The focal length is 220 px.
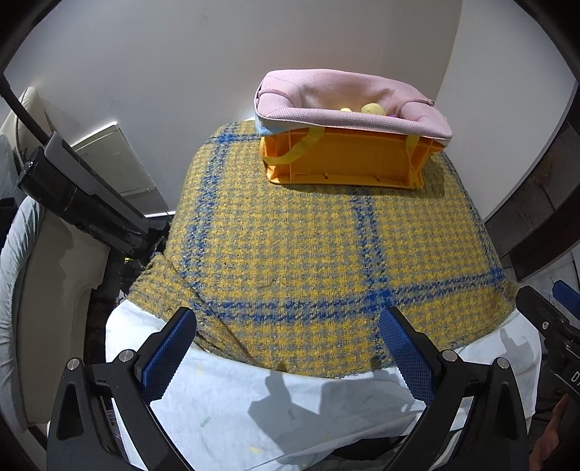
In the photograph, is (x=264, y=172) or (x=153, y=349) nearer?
(x=153, y=349)

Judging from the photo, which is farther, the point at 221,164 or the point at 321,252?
the point at 221,164

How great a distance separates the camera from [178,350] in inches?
3.31

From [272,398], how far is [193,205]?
318 millimetres

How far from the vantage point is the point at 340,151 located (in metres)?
0.312

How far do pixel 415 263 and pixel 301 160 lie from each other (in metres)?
0.239

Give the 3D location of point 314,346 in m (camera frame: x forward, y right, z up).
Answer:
(0.250, 0.034, -0.123)

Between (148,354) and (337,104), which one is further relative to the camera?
(337,104)

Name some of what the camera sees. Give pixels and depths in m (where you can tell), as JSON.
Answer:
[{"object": "orange plastic crate", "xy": [347, 161], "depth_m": 0.334}, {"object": "black stand", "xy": [79, 196]}, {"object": "white sheet", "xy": [290, 410], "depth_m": 0.198}, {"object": "pink fabric liner", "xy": [347, 98], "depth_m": 0.357}, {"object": "yellow plush toy", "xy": [370, 108], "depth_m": 0.313}]

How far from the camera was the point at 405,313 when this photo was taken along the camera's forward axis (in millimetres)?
262

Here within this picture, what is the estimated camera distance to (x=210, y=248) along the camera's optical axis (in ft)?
1.046

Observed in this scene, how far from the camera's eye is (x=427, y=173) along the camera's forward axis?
1.240ft

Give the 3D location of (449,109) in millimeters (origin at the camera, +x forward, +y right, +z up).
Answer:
(375, 419, 351)

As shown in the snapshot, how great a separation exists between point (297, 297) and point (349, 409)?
0.162 metres

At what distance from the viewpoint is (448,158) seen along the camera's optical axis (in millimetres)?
419

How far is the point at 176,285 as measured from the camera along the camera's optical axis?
10.83 inches

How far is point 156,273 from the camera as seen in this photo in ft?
0.948

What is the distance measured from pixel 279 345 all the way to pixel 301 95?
388mm
